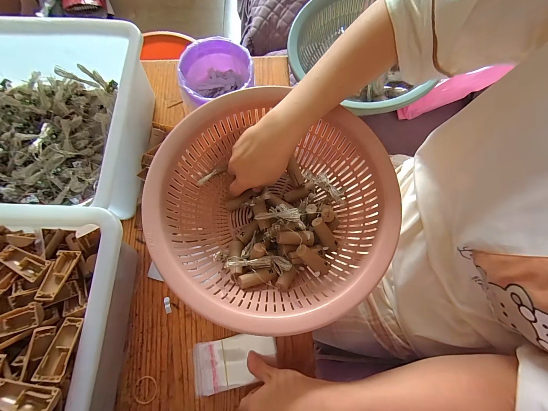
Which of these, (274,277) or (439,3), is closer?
(439,3)

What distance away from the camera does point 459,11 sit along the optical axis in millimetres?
213

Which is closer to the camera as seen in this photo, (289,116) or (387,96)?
(289,116)

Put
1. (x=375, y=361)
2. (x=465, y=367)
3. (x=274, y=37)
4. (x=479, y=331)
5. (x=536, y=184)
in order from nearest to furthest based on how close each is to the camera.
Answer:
(x=536, y=184)
(x=465, y=367)
(x=479, y=331)
(x=375, y=361)
(x=274, y=37)

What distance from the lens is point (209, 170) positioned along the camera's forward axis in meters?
0.363

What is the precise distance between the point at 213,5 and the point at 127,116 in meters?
1.287

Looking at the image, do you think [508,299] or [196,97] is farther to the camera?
[196,97]

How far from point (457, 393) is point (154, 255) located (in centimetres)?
32.9

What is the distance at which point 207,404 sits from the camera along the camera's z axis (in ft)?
1.042

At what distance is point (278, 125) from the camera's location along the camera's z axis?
10.36 inches

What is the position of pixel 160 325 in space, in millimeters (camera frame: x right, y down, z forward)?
(-159, 169, 346)

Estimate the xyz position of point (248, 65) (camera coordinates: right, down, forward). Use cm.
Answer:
(-3.8, -21.0, 36.9)

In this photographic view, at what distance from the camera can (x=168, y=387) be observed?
1.064ft

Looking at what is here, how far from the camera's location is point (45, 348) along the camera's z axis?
0.713ft

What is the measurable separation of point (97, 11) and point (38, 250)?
4.014ft

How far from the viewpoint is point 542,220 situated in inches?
7.77

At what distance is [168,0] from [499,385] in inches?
65.24

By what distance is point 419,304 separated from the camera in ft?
1.062

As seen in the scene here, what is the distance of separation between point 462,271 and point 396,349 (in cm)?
15.5

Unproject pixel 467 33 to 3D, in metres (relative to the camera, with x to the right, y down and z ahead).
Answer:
(0.180, -0.160, 0.230)

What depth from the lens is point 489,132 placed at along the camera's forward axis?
25.0 cm

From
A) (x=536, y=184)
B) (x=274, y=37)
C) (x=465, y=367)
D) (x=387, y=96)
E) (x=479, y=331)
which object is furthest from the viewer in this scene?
(x=274, y=37)

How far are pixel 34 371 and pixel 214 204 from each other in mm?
245
